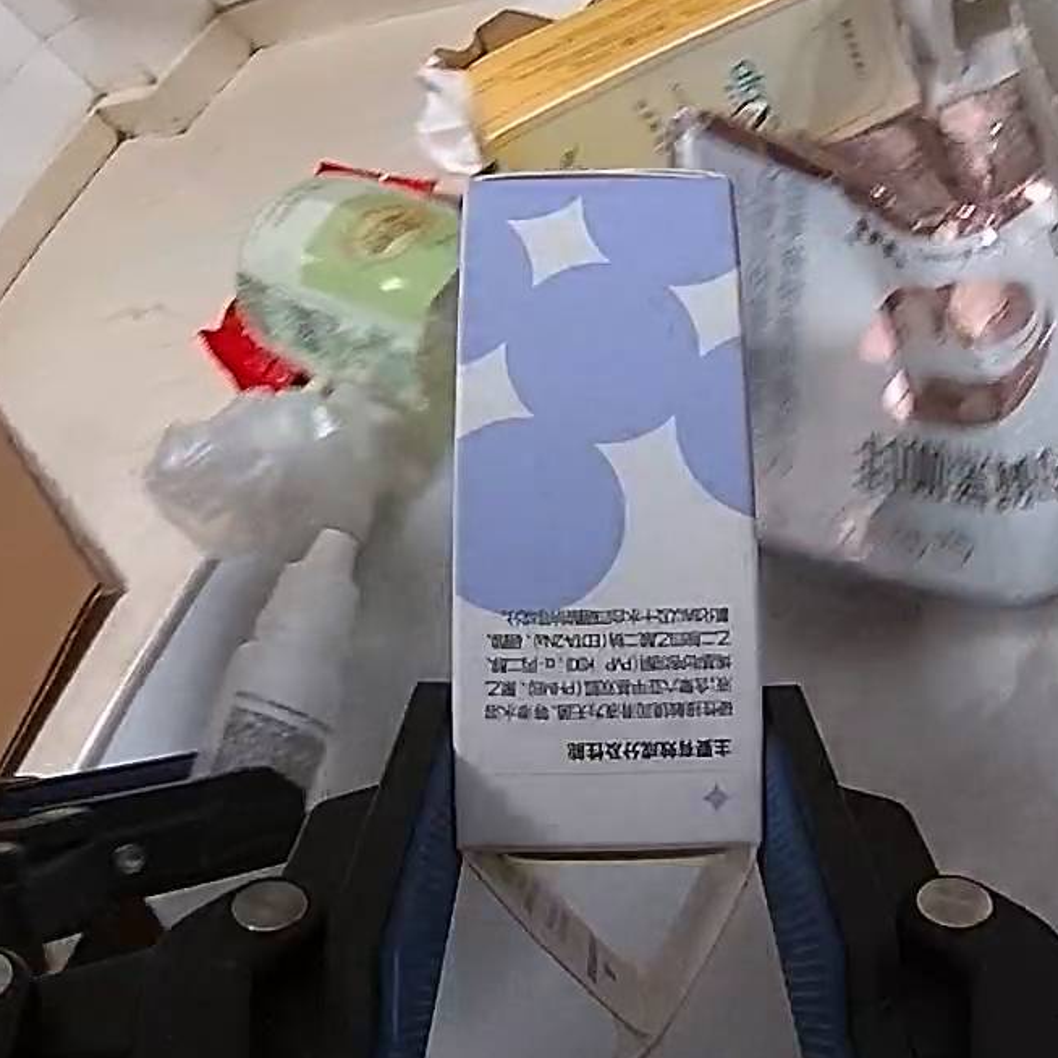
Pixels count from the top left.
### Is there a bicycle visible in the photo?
No, there is not.

### Width of the box at pixel <602, 500> please. Give it in mm. Format: JSON
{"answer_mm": 35}

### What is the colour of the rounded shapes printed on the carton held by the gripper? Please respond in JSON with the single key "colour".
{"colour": "periwinkle blue"}

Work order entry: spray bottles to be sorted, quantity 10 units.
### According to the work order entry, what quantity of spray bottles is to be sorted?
10 units

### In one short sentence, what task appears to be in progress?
A gripper is picking up or moving an item of packaging among assorted goods.

### Work out how far the box at pixel <602, 500> is from the camera's viewpoint. Give it in mm. Format: JSON
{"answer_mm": 119}

